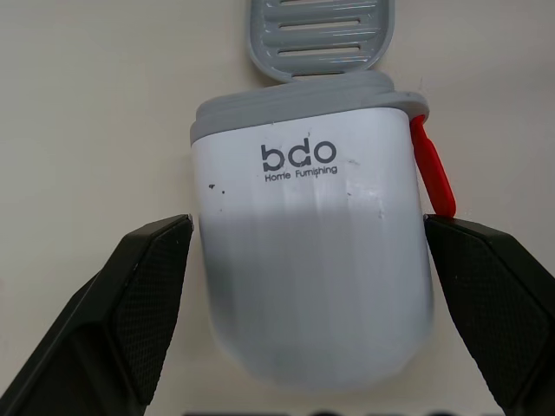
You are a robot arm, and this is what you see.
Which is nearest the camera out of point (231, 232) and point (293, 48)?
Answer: Point (231, 232)
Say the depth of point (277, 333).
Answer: 84 mm
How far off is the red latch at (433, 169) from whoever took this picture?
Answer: 100 mm
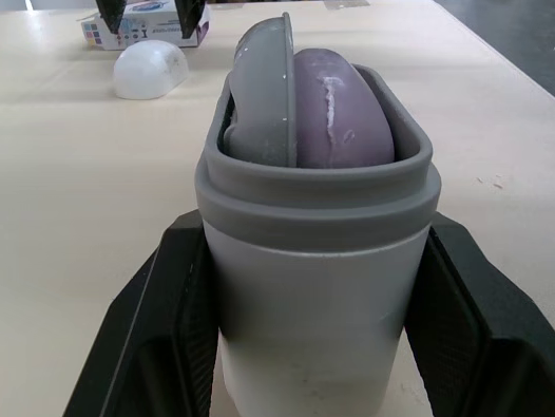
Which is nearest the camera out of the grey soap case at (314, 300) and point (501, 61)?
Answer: The grey soap case at (314, 300)
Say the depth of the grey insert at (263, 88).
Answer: 70 mm
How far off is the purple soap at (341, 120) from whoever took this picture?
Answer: 69 mm
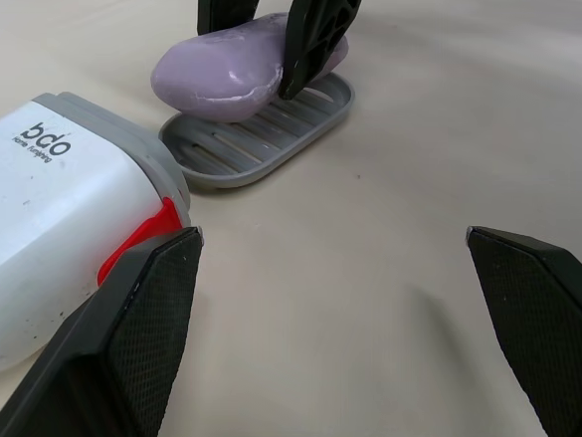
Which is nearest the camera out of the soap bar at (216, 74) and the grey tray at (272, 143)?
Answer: The soap bar
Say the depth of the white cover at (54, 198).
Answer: 104 mm
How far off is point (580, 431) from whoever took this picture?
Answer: 62 mm
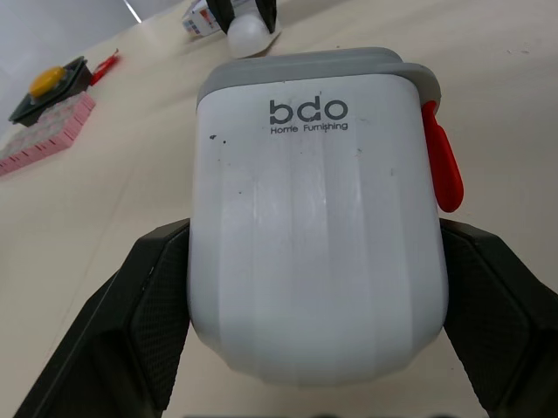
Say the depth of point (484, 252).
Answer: 70 mm
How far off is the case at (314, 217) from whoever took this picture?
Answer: 76 mm
